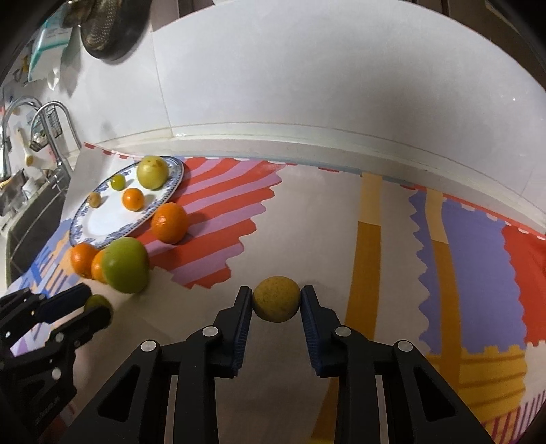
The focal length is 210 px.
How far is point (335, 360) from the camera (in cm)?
6.5
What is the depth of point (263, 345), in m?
0.13
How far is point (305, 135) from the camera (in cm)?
24.0
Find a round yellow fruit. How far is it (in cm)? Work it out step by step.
Pixel: (276, 299)
Edge pixels: (253, 299), (300, 299)
Span in pixels = 300 - 253 = 47 px
Physical span ≈ 2.5 cm
Distance from the camera = focal length * physical span / span in pixels = 210 * 2.5 / 47 = 11.2 cm
